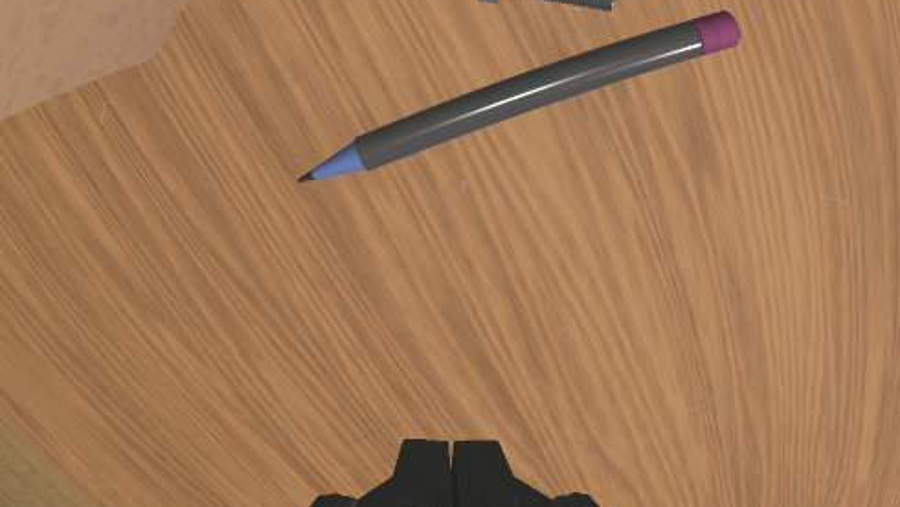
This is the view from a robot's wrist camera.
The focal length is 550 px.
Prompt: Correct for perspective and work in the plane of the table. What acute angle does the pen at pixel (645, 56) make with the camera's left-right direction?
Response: 21 deg

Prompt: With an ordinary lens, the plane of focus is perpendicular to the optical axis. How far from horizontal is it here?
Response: 28 deg

